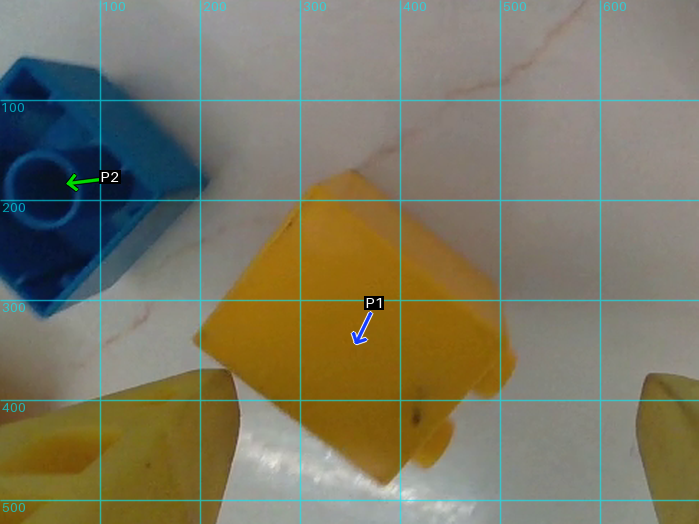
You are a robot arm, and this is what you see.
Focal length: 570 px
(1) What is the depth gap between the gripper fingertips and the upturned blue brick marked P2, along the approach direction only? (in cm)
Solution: 2.0 cm.
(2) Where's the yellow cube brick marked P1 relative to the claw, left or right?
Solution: Left.
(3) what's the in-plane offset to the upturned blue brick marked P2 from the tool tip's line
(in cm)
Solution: Left by 6.5 cm; up by 3.0 cm.
